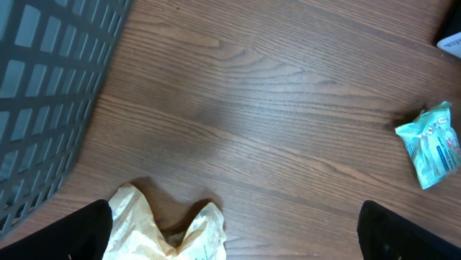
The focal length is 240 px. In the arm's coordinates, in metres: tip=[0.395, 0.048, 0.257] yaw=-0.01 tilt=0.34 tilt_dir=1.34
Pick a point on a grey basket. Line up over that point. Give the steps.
Grey basket: pixel (60, 33)
Spot straight below the gripper: (218, 131)
Error right in the picture ≈ -0.128 m
Error up in the picture ≈ 0.098 m
Picture right, in the arm's axes = (cos(yaw), sin(yaw)) = (cos(-0.01), sin(-0.01)) = (1.000, -0.010)
Picture up, in the arm's axes = (-sin(yaw), cos(yaw)) = (0.010, 1.000)
Move = error right · picture right + error up · picture up = -0.128 · (1.000, -0.010) + 0.098 · (0.010, 1.000) = (-0.127, 0.099) m
New position = tip + move = (0.395, 0.048) + (-0.127, 0.099) = (0.268, 0.147) m
Length of the move = √((-0.127)² + 0.099²) = 0.161 m
Lined up before the move (within 0.02 m)? 0.161 ≥ 0.02, so no
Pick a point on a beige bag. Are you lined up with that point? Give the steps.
Beige bag: pixel (137, 241)
Spot straight below the gripper: (218, 131)
Error right in the picture ≈ -0.110 m
Error up in the picture ≈ -0.140 m
Picture right, in the arm's axes = (cos(yaw), sin(yaw)) = (cos(-0.01), sin(-0.01)) = (1.000, -0.010)
Picture up, in the arm's axes = (-sin(yaw), cos(yaw)) = (0.010, 1.000)
Move = error right · picture right + error up · picture up = -0.110 · (1.000, -0.010) + (-0.140) · (0.010, 1.000) = (-0.111, -0.139) m
New position = tip + move = (0.395, 0.048) + (-0.111, -0.139) = (0.284, -0.091) m
Length of the move = √((-0.111)² + (-0.139)²) = 0.178 m
Lined up (within 0.02 m)? 0.178 ≥ 0.02, so no
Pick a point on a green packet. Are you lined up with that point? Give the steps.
Green packet: pixel (428, 134)
Spot straight below the gripper: (218, 131)
Error right in the picture ≈ 0.313 m
Error up in the picture ≈ -0.001 m
Picture right, in the arm's axes = (cos(yaw), sin(yaw)) = (cos(-0.01), sin(-0.01)) = (1.000, -0.010)
Picture up, in the arm's axes = (-sin(yaw), cos(yaw)) = (0.010, 1.000)
Move = error right · picture right + error up · picture up = 0.313 · (1.000, -0.010) + (-0.001) · (0.010, 1.000) = (0.313, -0.004) m
New position = tip + move = (0.395, 0.048) + (0.313, -0.004) = (0.708, 0.044) m
Length of the move = √(0.313² + (-0.004)²) = 0.313 m
Lined up (within 0.02 m)? 0.313 ≥ 0.02, so no
